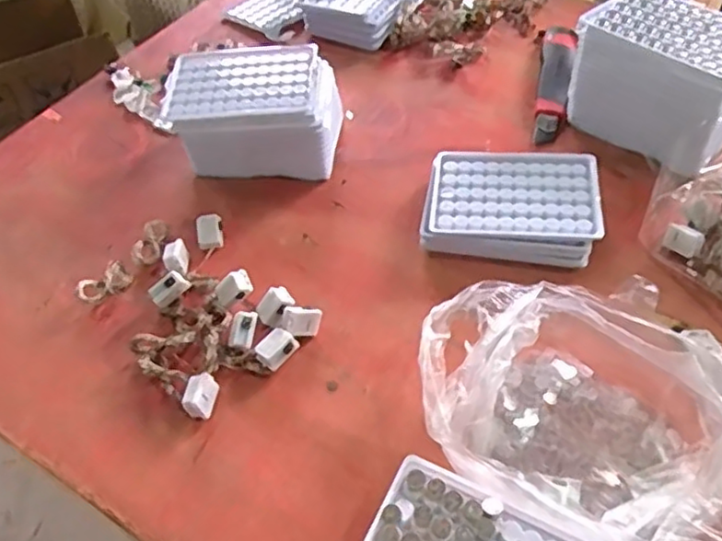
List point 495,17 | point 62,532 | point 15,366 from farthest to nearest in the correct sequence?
1. point 62,532
2. point 495,17
3. point 15,366

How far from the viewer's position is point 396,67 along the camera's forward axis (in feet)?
2.31

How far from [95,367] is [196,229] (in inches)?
5.31

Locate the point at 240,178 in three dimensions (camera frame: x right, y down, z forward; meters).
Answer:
(-0.109, -0.084, 0.591)

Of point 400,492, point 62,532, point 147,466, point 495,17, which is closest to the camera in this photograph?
point 400,492

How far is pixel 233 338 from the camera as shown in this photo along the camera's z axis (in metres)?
0.46

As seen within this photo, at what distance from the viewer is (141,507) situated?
1.329 feet

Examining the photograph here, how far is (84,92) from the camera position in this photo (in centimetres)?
69.5

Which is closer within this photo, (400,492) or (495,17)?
(400,492)

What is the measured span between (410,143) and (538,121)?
0.12 metres

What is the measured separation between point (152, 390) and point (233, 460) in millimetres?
84

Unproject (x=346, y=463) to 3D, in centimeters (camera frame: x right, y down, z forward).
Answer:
(-0.9, 12.5, 42.2)

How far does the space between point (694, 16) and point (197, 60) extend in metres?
0.44

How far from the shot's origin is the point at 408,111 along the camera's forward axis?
2.167 feet

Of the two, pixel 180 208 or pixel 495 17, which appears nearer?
pixel 180 208

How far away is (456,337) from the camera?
437 millimetres

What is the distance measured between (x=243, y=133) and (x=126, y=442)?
0.882 ft

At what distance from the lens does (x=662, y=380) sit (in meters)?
0.44

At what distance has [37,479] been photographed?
95.0cm

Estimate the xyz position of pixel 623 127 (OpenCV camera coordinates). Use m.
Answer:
(0.234, -0.128, 0.579)

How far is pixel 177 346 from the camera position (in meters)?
0.47

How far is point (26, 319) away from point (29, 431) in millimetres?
102

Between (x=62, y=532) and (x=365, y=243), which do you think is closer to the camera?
(x=365, y=243)
